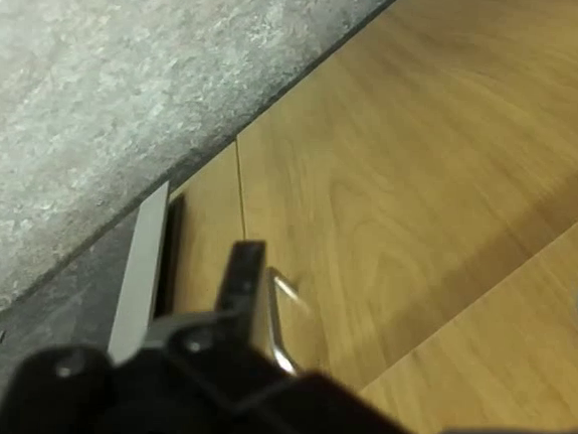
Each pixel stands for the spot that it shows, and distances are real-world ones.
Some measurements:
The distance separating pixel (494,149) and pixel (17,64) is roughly 73.5 centimeters.
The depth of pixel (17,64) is 99.0 centimeters.
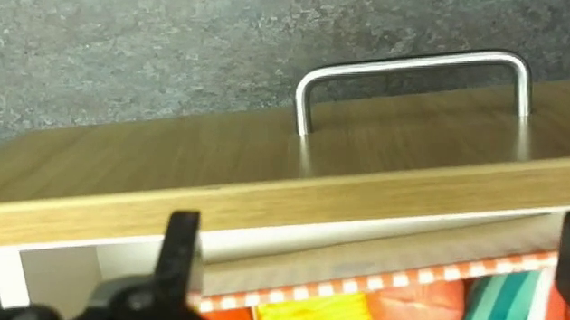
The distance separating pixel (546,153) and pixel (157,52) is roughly 93.9 centimeters.
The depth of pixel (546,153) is 24.3 centimeters.
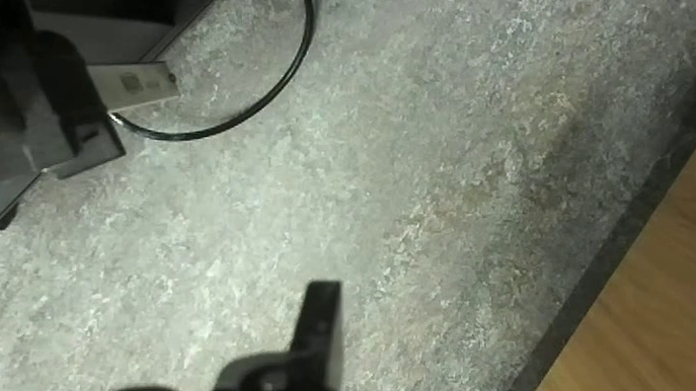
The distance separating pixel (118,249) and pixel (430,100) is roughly 44.4 centimeters.
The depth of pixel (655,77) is 93.3 centimeters.
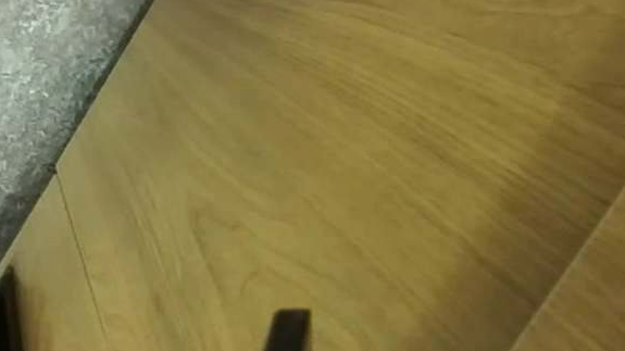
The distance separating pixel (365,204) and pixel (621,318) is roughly 14.9 centimeters.
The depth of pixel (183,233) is 46.6 centimeters.
